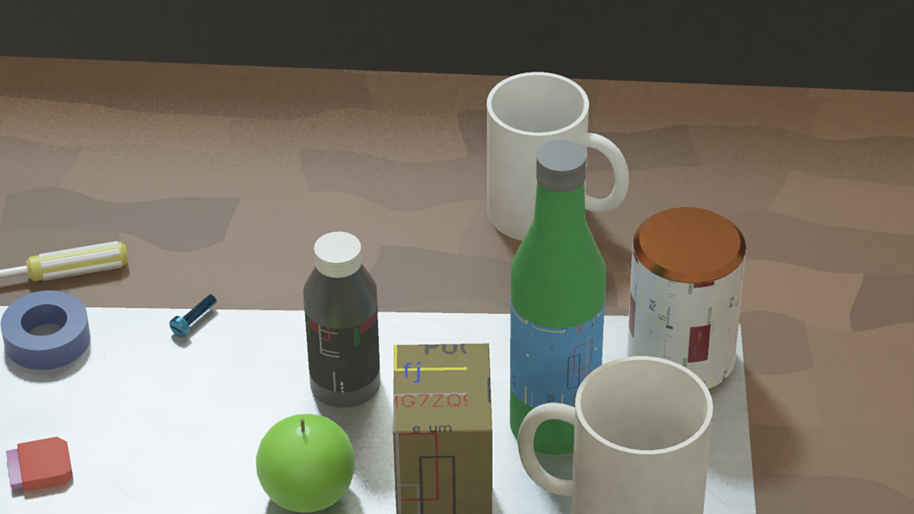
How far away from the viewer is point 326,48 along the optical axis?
2.092 metres

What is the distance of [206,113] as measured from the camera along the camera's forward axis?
6.031 ft

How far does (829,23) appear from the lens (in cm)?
203.3

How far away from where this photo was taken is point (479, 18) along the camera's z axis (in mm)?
2058

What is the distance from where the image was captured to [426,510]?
145.6cm

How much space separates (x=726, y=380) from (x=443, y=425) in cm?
27.8

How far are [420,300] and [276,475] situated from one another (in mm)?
229

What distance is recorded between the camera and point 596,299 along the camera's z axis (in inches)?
58.56

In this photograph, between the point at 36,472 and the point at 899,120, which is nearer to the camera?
the point at 36,472

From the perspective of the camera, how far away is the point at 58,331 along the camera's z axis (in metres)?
1.629

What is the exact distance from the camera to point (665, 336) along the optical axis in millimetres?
1569

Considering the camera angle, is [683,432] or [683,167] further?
[683,167]

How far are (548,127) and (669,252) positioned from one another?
224 mm

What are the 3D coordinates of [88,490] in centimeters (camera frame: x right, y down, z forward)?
(-24.0, 15.2, 154.6)

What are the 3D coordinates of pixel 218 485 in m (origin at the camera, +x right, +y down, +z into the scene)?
(-0.156, 0.149, 1.547)

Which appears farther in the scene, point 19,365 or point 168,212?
point 168,212

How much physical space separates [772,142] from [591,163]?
0.462ft
